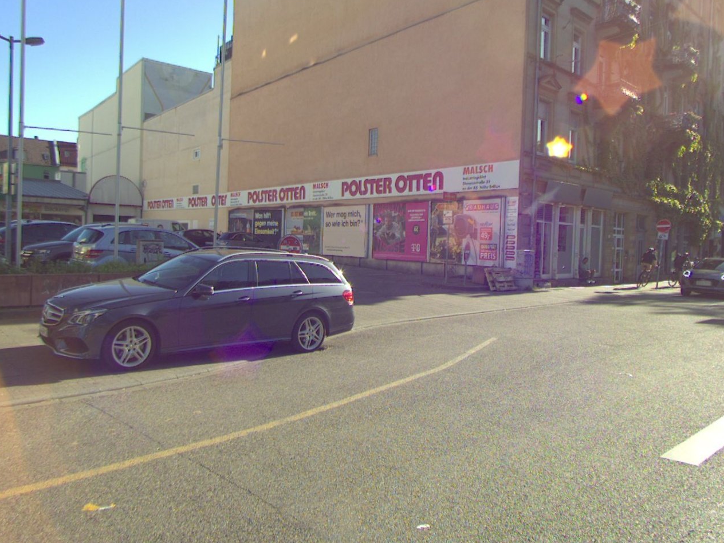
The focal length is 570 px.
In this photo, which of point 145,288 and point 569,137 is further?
point 569,137

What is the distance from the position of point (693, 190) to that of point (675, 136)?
4.35 metres

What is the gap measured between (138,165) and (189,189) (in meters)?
13.2

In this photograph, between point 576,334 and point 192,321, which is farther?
point 576,334

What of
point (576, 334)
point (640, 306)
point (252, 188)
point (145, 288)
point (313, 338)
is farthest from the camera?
point (252, 188)

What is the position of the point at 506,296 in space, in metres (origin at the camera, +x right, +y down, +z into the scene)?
(4.42, 0.72, 18.05)

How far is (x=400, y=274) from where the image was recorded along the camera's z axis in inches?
948

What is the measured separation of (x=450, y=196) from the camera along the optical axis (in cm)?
2022

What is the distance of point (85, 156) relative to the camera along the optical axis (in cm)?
7375

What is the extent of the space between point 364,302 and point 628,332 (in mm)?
5924

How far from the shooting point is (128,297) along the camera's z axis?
7019 millimetres

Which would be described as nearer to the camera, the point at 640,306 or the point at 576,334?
the point at 576,334

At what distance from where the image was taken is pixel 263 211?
118ft

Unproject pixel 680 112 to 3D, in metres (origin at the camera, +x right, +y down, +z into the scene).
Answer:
(16.61, -8.05, 31.01)

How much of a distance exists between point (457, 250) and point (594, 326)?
11521 mm

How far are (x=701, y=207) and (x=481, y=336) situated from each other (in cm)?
3104

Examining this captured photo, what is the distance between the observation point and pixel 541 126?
23.1m

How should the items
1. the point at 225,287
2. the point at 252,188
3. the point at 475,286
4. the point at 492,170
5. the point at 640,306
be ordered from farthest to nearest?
the point at 252,188
the point at 492,170
the point at 475,286
the point at 640,306
the point at 225,287

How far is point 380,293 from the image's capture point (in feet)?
54.6

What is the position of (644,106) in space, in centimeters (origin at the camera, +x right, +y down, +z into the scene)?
(1377, -784, 2882)

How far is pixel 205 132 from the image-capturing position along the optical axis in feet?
144

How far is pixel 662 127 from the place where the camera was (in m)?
30.5

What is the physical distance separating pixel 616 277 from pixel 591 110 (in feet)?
25.0
